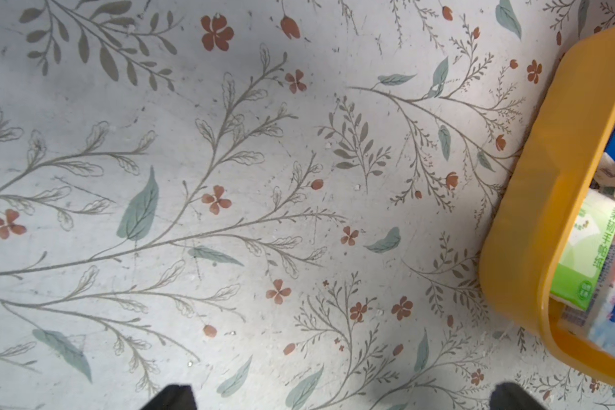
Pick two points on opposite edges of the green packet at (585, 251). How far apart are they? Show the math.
Physical size ~ 6.9 cm
Edges: (566, 303), (606, 197)
Apparent size = sqrt((606 - 566)**2 + (303 - 197)**2) = 113 px
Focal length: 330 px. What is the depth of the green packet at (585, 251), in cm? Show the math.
Depth = focal length * physical size / apparent size = 330 * 6.9 / 113 = 20.2 cm
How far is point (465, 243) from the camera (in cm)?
25.5
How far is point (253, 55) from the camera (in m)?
0.178
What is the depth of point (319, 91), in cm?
19.4
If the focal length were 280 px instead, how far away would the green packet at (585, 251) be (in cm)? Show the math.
Depth = focal length * physical size / apparent size = 280 * 6.9 / 113 = 17.1 cm
